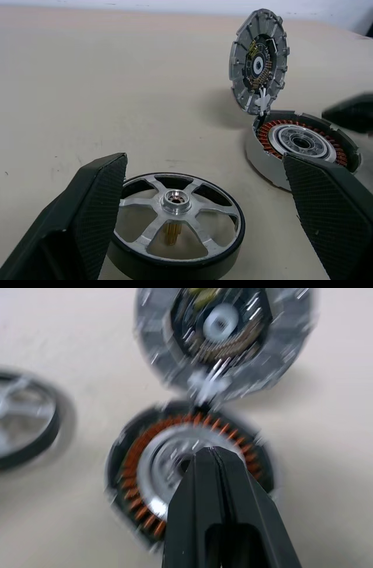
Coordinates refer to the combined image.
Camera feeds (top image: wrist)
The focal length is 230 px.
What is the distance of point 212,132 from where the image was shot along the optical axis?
0.782ft

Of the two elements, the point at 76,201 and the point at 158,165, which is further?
the point at 158,165

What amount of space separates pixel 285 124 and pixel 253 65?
2.60 inches

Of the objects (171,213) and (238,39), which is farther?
(238,39)

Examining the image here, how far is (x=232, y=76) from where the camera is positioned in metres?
0.187

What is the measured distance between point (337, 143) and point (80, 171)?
0.222 metres

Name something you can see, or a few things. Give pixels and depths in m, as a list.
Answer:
- silver open-spoked rotor (175, 224): 0.136 m

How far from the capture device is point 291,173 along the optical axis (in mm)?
98

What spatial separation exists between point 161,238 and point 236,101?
0.126 meters

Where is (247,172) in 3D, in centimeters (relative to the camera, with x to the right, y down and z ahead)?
(5.3, 2.6, 19.8)

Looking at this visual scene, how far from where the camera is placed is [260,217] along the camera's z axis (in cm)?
16.3

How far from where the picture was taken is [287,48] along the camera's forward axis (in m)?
0.232

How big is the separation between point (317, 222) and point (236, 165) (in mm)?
127

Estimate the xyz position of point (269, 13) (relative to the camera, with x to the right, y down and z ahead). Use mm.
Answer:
(72, -112, 196)

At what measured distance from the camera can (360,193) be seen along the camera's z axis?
6.5cm

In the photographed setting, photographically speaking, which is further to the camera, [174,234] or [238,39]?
[238,39]

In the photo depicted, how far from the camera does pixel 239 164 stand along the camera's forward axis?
0.206 meters

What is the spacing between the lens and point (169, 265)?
0.102 metres
